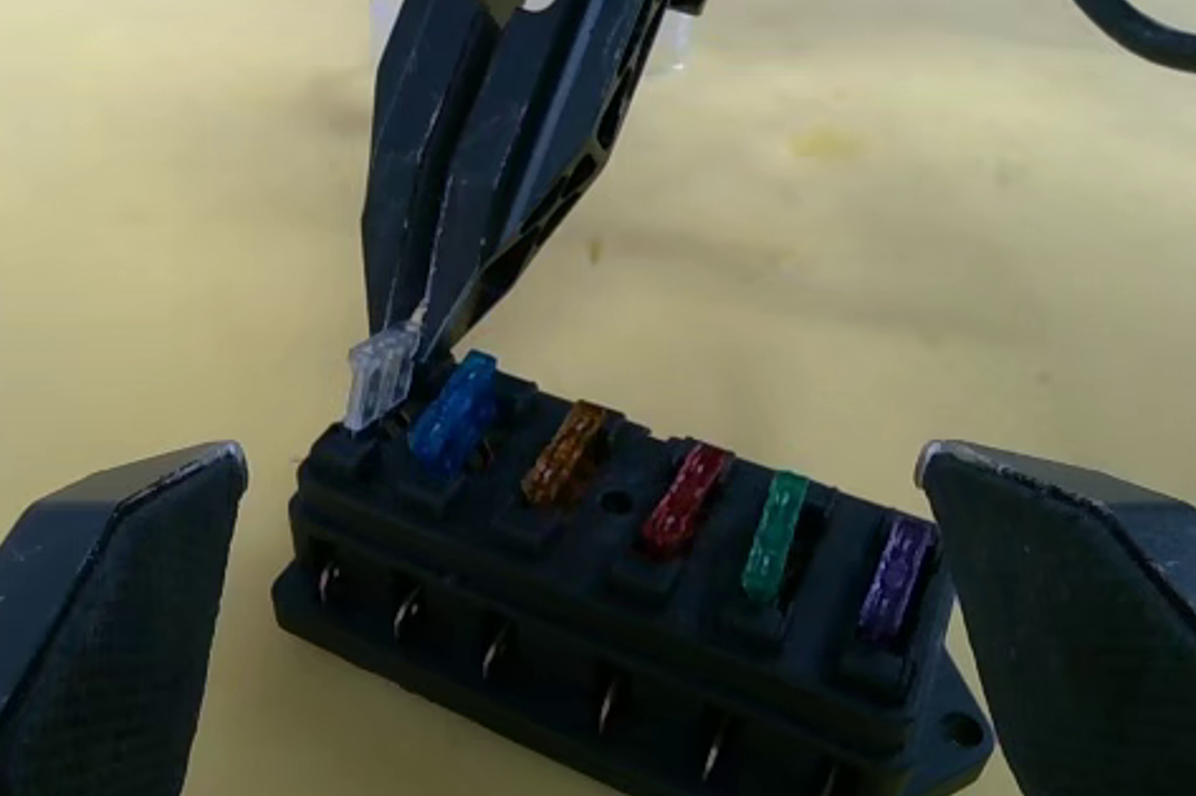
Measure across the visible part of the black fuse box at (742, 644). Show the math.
Physical size ≈ 10.3 cm
Endpoints: (318, 444), (988, 760)
Apparent size = √((988 - 318)² + (760 - 444)²) = 741 px
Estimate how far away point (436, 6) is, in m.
0.150
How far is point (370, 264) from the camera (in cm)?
15.3
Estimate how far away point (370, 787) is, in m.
0.142
